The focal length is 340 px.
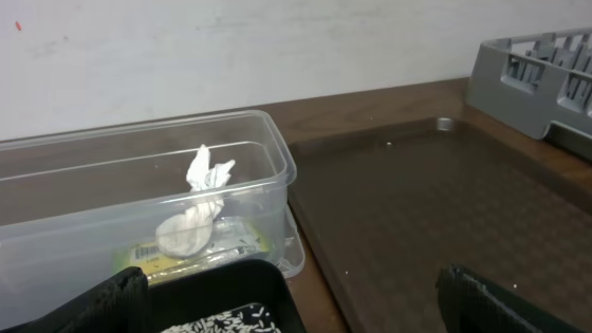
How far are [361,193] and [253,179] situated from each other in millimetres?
121

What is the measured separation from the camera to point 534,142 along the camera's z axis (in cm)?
47.5

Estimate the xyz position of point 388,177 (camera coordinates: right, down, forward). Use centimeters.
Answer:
(11.0, 1.3, 41.2)

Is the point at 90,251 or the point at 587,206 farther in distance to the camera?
the point at 587,206

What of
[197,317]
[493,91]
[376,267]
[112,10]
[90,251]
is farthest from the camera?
[493,91]

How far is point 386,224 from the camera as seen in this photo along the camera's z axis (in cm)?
34.4

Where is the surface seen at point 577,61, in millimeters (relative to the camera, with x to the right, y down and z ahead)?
(484, -180, 589)

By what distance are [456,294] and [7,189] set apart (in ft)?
1.263

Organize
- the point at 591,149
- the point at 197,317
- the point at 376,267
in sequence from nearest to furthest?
the point at 197,317
the point at 376,267
the point at 591,149

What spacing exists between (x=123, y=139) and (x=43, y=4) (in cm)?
29.9

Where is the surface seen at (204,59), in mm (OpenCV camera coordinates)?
(-147, -172, 548)

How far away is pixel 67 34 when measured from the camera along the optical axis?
0.480m

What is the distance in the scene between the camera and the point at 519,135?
49.1cm

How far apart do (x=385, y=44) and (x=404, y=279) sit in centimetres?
45.7

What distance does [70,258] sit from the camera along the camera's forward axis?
0.237m

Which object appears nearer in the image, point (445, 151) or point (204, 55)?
point (445, 151)

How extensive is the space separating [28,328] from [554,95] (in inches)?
21.94

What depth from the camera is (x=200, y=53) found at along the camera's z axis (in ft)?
1.774

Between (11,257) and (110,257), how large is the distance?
58 millimetres

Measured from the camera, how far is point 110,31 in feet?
1.617

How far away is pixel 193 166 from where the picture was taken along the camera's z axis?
33.0cm

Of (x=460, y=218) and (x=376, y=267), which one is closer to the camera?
(x=376, y=267)

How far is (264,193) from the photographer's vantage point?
0.251 meters
